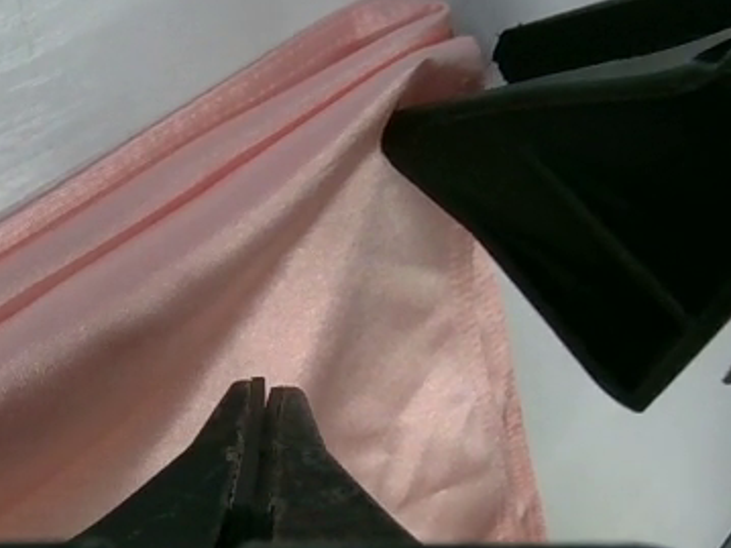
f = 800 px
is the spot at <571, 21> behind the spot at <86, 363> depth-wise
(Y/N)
Y.
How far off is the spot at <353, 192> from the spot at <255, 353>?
Approx. 44 mm.
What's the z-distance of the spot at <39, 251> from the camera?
Approx. 137 mm.
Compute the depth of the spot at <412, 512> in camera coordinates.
Approx. 238 mm.
